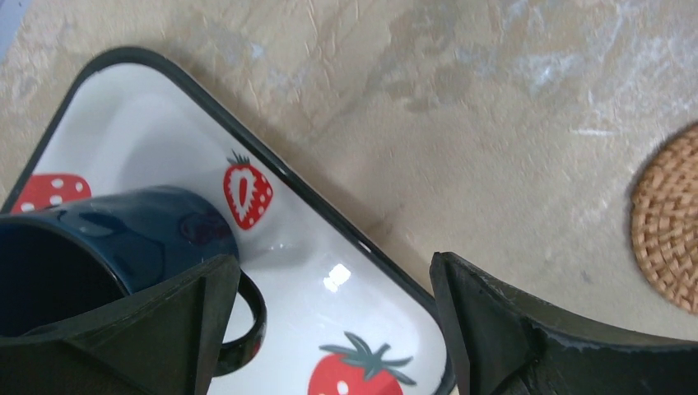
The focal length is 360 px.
Query: Would a move to the left bring the gripper in line with the navy mug?
Result: Yes
Query: can u tell if the strawberry-print tray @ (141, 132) is left or right of gripper
Tell me briefly.
Result: Easy: left.
Query: How far in front of the tool tip does the strawberry-print tray sit along the approach axis, ignoring sideways offset? A rough figure will do. Tell me briefly.
Result: About 8 cm along the axis.
